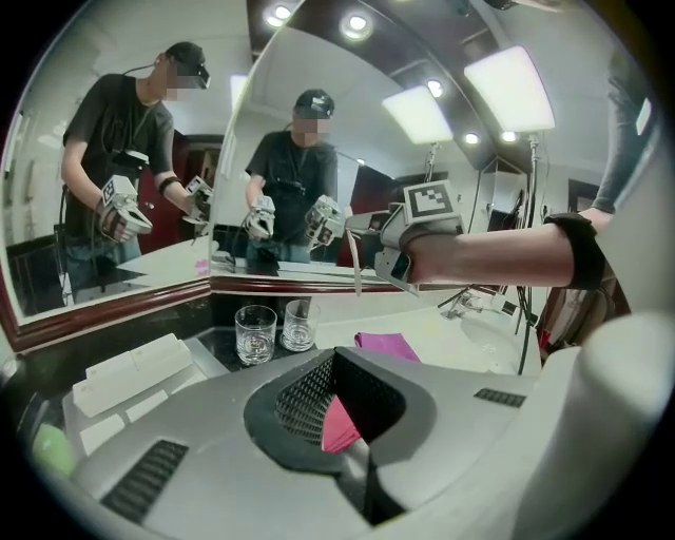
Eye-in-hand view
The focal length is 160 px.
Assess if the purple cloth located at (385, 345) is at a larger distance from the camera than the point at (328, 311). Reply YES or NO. NO
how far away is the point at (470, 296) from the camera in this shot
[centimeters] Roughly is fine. Maybe 66 cm.
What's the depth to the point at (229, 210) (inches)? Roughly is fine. 55 in from the camera.
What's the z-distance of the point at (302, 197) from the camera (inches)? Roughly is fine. The point at (302, 197) sits about 34 in away.
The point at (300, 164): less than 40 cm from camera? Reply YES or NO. NO
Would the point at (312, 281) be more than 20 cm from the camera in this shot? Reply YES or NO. YES
